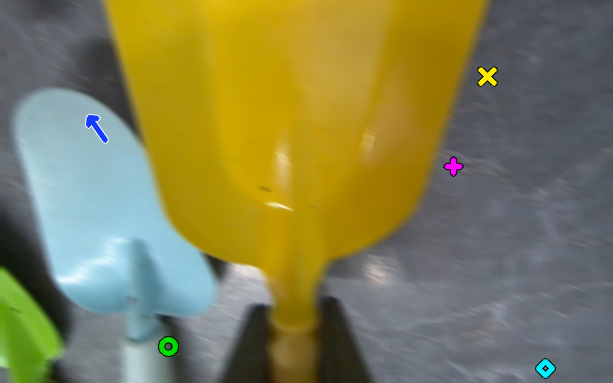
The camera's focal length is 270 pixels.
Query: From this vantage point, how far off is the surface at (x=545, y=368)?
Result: 11.6cm
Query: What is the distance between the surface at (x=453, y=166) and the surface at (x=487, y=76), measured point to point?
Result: 2.8cm
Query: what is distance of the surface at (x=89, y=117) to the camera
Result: 8.1cm
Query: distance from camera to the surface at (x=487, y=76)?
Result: 8.5cm
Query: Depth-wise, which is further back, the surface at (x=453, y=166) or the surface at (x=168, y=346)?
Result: the surface at (x=168, y=346)
